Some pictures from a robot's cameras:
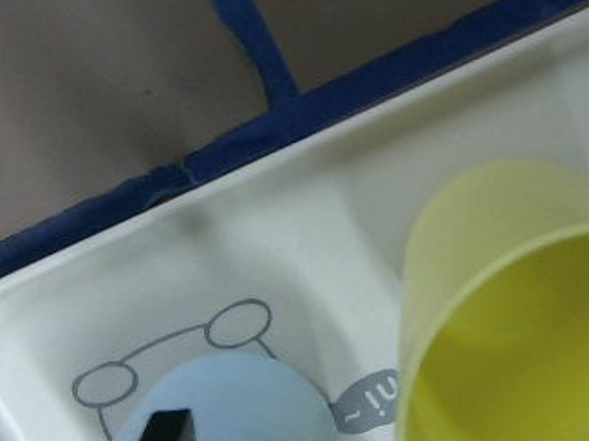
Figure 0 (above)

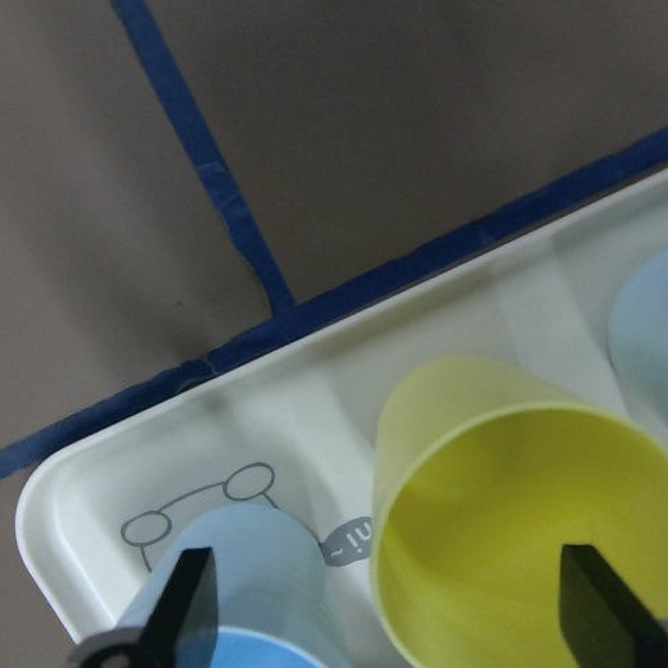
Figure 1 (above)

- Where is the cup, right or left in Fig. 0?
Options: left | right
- right
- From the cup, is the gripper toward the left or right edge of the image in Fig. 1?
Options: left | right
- left
